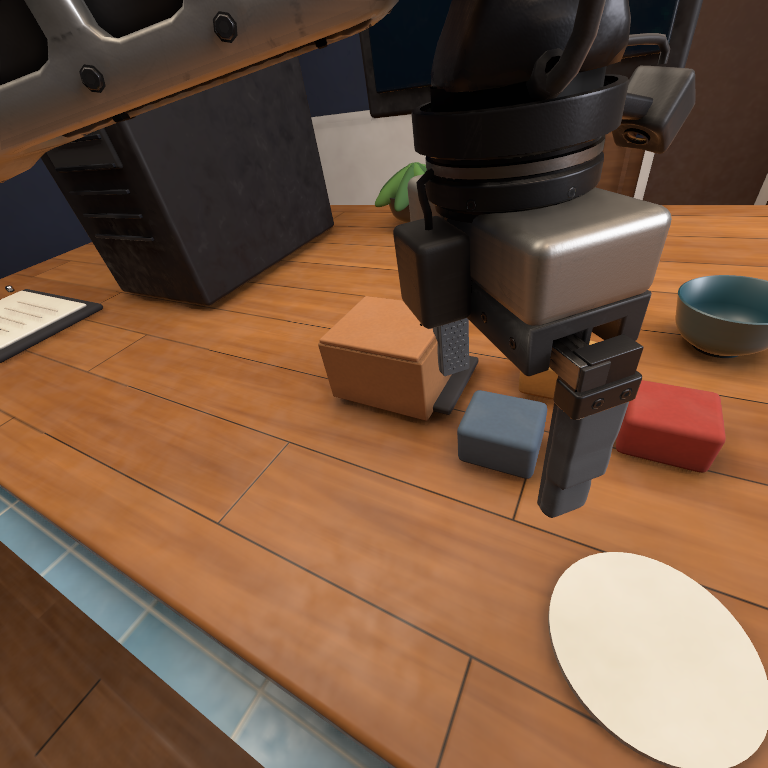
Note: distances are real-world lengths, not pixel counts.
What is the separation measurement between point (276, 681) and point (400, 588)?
0.434 feet

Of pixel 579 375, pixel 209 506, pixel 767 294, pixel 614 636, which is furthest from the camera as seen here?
pixel 767 294

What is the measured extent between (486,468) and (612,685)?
0.23 m

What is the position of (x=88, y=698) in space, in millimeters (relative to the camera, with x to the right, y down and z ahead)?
(-821, 873, 1090)

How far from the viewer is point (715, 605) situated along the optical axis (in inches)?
13.01

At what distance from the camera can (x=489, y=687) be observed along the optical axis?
12.45 inches

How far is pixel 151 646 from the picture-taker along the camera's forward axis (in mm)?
433

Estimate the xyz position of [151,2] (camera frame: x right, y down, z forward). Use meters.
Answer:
(-0.061, -0.099, 0.102)

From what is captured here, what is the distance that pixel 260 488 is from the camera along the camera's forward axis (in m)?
0.51

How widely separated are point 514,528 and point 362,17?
1.393 ft

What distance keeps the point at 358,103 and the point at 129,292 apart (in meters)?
2.67

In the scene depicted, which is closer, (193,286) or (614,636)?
(614,636)

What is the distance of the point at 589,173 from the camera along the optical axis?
128 millimetres

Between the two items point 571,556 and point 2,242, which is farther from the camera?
point 2,242

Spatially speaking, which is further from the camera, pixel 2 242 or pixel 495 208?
pixel 2 242

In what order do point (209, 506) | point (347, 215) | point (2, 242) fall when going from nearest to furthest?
point (209, 506) → point (347, 215) → point (2, 242)

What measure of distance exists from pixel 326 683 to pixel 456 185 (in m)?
0.39

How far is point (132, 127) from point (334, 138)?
2.86 metres

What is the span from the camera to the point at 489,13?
3.99 inches

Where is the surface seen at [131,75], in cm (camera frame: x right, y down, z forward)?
(-6.7, -8.2, 10.4)

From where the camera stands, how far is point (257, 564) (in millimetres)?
425

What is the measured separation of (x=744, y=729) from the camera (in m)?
0.27

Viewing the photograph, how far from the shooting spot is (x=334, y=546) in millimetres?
429
